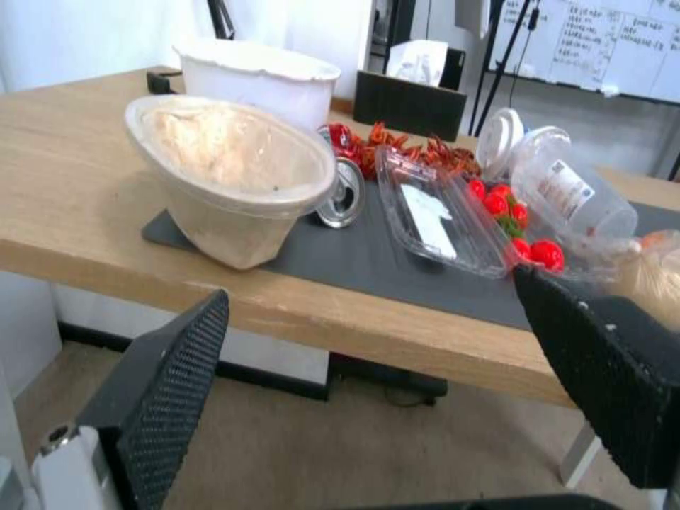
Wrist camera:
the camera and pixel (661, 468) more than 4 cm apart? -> yep
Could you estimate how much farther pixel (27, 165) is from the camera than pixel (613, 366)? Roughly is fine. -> 25 cm
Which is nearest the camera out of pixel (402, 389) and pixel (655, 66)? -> pixel (402, 389)
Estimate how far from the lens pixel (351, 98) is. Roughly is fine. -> 74 cm
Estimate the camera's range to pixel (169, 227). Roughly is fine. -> 28 cm
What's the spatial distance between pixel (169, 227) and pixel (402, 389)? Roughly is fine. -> 100 cm
